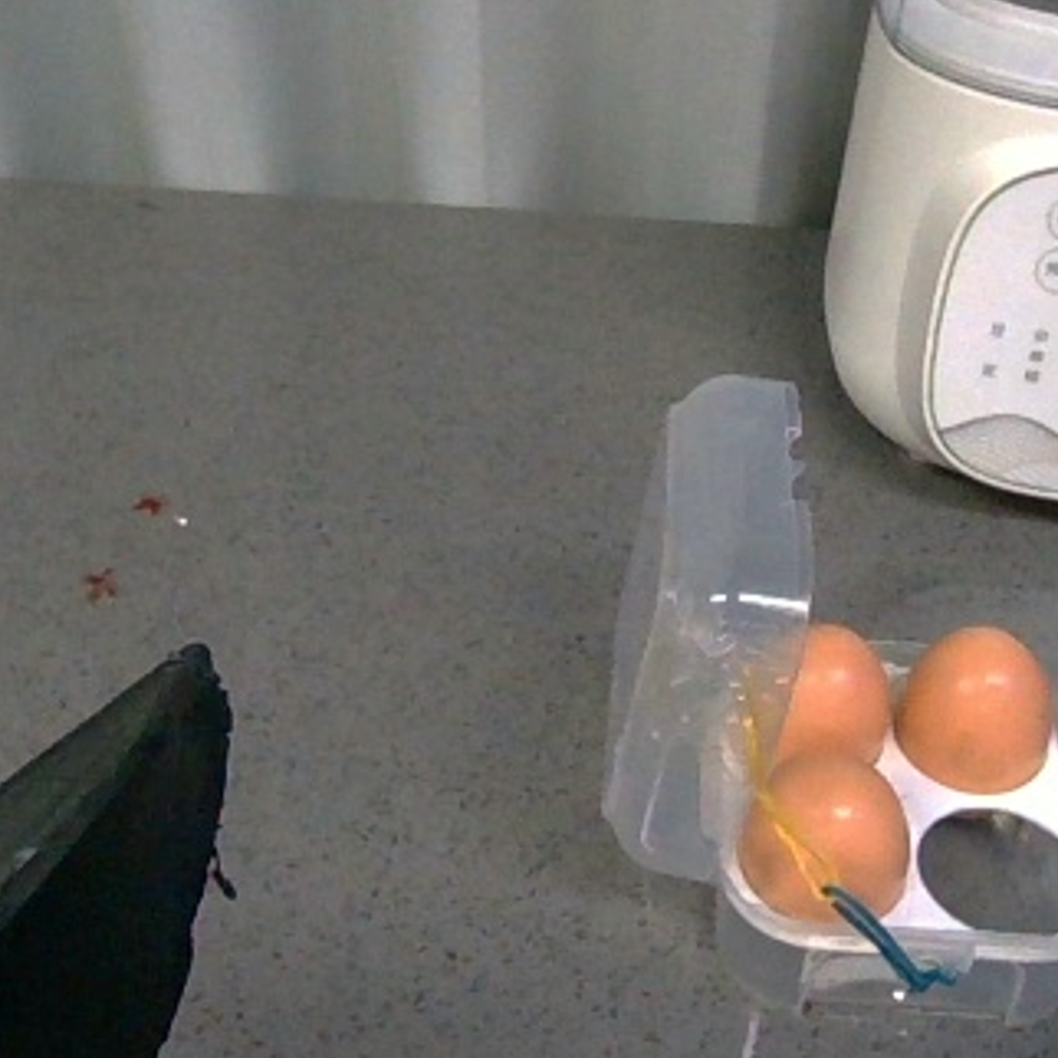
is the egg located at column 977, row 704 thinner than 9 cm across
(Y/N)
Y
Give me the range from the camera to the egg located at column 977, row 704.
14 in
